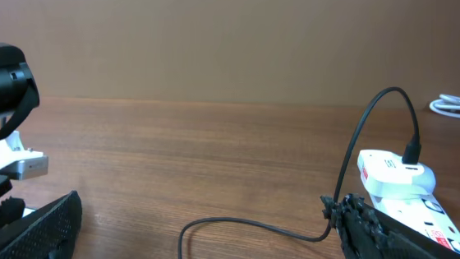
Measured along the approach axis, the fingertips are short of the socket @ (397, 178) by 166 mm.
The side offset from the fingertips to the socket @ (397, 178) works out to 208 mm to the right.
